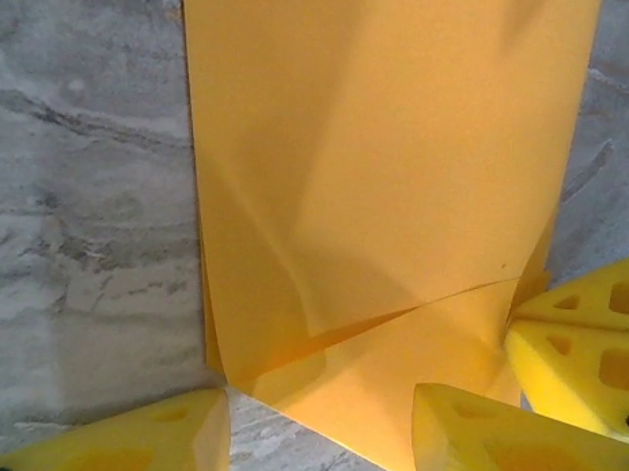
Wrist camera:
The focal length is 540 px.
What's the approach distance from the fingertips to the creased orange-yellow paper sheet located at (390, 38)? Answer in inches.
1.1 inches
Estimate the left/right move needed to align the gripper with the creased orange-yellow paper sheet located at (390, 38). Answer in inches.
0.5 inches right
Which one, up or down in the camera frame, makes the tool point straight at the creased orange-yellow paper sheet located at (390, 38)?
up
